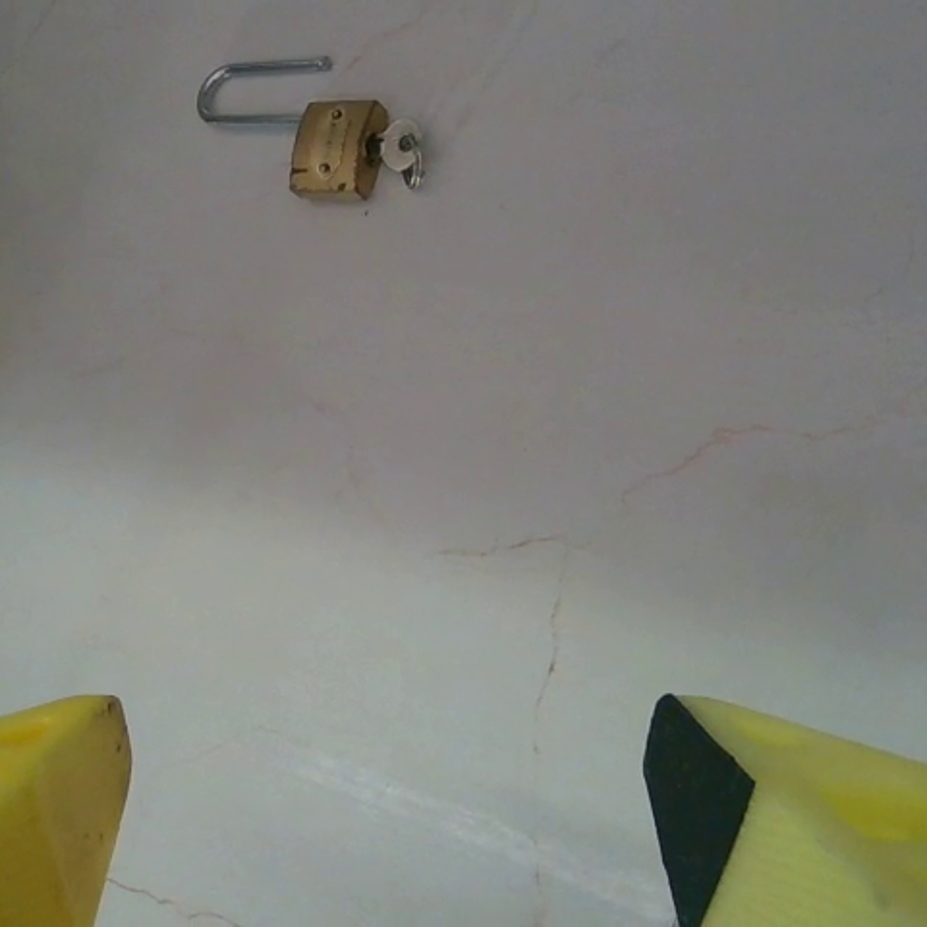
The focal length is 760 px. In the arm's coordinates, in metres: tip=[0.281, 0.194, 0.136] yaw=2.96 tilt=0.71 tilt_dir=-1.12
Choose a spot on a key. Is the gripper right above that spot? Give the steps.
Key: at (398, 147)
Spot straight below the gripper: (597, 624)
Offset right in the image ≈ -0.056 m
Offset up in the image ≈ 0.143 m
Image right, in the arm's axes = (cos(yaw), sin(yaw)) = (cos(2.96), sin(2.96)) = (-0.984, 0.181)
Image up, in the arm's axes = (-sin(yaw), cos(yaw)) = (-0.181, -0.984)
Move = offset right * image right + offset up * image up = -0.056 * (-0.984, 0.181) + 0.143 * (-0.181, -0.984) = (0.029, -0.151) m
Goal = tip + move = (0.281, 0.194) + (0.029, -0.151) = (0.310, 0.043) m
Length of the move = sqrt(0.029^2 + (-0.151)^2) = 0.154 m
Lined up (within 0.02 m)? 0.154 >= 0.02, so no
